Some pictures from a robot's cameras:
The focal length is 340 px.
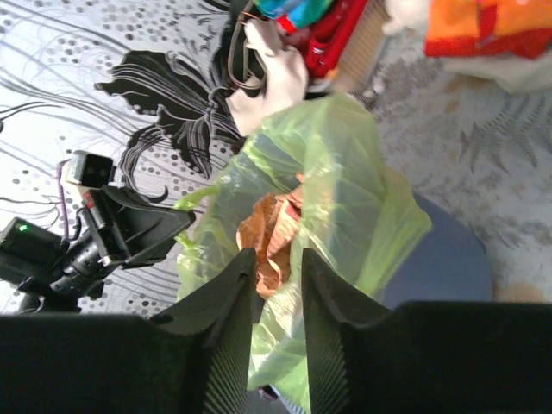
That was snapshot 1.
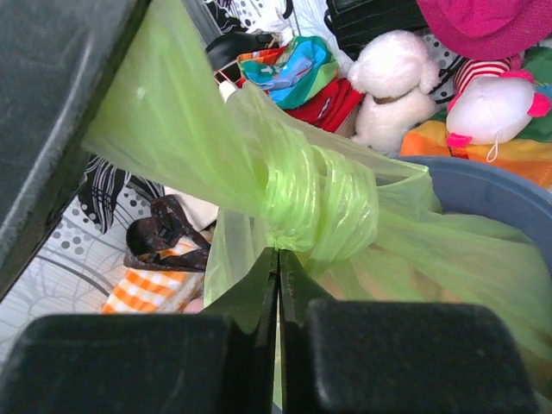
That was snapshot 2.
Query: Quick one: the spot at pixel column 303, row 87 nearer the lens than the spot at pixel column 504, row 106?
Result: No
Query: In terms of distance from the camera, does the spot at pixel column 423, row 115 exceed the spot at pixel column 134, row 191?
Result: No
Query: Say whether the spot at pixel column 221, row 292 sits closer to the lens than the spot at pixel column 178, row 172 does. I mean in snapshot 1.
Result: Yes
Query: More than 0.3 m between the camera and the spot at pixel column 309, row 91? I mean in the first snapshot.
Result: Yes
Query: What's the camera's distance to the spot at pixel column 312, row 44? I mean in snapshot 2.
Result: Roughly 0.700 m from the viewpoint.
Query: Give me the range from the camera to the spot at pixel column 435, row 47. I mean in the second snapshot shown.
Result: Somewhere near 0.633 m.
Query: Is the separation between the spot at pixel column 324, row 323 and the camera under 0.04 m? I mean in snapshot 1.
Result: No
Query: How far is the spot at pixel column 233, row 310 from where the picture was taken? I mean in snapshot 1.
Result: Close to 0.083 m.
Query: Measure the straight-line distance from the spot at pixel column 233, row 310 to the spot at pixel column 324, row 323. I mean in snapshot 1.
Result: Straight line: 0.025 m.
